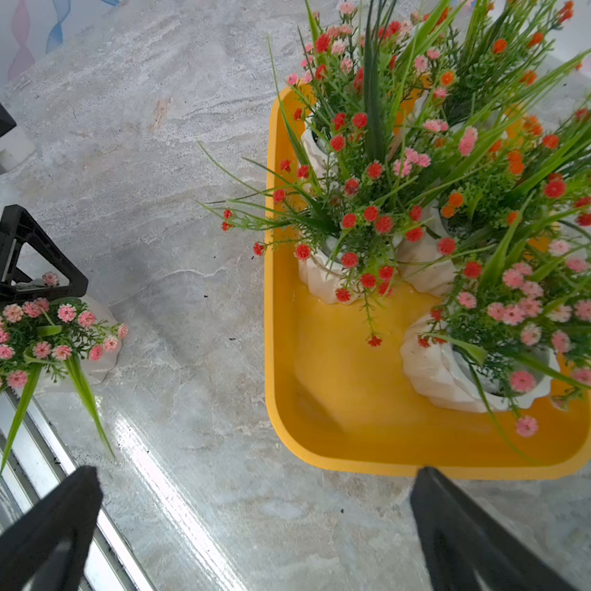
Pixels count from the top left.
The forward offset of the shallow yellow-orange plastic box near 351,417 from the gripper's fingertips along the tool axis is 0.181m.
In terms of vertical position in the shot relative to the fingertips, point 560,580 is further down.
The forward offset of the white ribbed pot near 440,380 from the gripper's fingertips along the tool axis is 0.156m.
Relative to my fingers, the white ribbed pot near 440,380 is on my right.
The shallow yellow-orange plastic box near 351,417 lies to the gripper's right.
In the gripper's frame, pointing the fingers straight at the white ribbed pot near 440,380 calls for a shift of 0.148m right and 0.094m down.
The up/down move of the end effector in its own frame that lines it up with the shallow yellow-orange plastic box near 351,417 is 0.159m down.
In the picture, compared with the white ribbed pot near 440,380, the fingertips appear lower.
